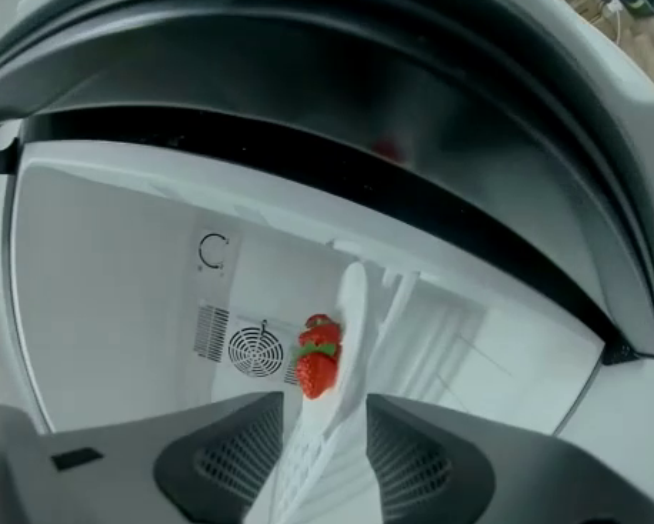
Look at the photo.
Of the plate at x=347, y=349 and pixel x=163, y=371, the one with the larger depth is pixel x=163, y=371.
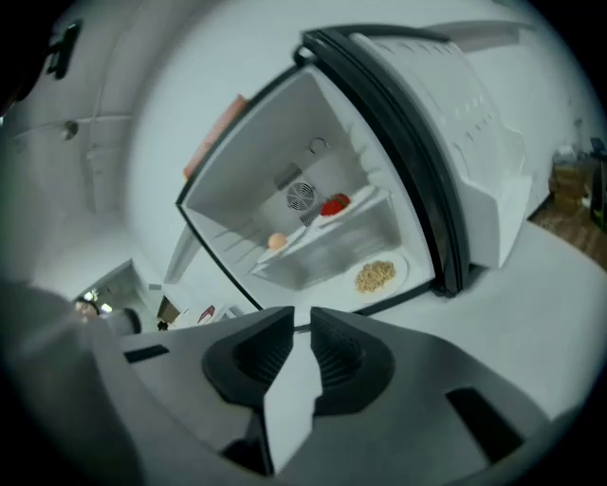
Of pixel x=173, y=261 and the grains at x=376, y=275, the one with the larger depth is pixel x=173, y=261.
